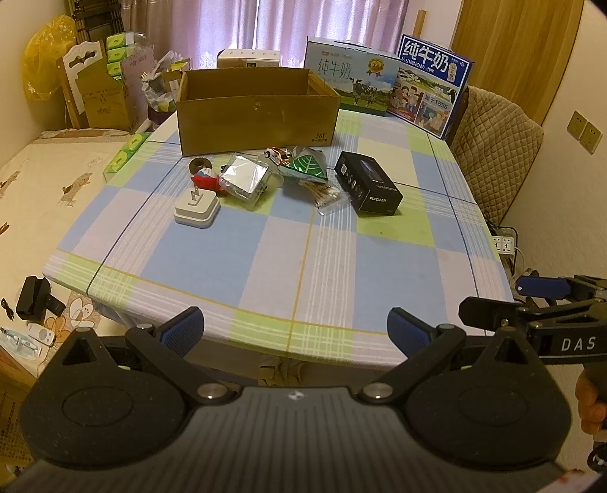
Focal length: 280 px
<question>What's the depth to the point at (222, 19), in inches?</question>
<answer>50.1in</answer>
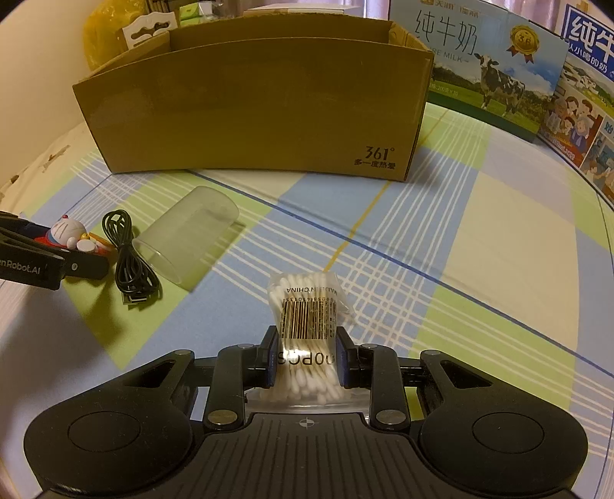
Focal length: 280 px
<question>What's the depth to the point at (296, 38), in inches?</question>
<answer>5.9in</answer>
